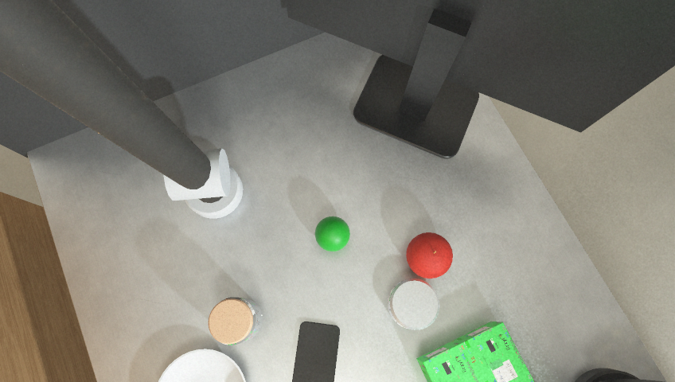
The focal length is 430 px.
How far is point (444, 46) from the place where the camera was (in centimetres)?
61.9

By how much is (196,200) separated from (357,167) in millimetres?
302

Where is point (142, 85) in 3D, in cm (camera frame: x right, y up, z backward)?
(-36.3, 19.7, -80.2)

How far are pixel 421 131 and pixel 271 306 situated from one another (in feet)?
1.420

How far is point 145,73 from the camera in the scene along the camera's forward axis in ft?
2.546

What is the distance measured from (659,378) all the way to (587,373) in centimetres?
13.0

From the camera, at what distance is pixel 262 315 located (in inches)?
29.31

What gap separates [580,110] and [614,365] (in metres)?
0.442

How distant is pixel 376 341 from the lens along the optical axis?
744 millimetres

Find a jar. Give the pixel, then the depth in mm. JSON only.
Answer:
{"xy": [235, 321], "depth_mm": 658}

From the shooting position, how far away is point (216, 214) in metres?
0.768

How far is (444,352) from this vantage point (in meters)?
0.689

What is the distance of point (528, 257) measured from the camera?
0.786 metres

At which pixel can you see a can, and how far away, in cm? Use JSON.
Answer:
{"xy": [413, 304], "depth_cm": 72.7}

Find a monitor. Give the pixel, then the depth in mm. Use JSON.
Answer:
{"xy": [496, 59], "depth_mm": 638}

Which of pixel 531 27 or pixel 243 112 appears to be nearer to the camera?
pixel 531 27

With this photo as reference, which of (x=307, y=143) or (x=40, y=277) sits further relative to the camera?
(x=40, y=277)

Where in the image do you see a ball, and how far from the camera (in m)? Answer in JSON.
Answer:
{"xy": [332, 233], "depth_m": 0.730}

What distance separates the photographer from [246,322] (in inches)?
25.88

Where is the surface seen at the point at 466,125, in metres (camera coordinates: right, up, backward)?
(0.252, 0.129, -0.843)

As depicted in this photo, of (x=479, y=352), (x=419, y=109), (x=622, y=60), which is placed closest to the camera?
(x=622, y=60)
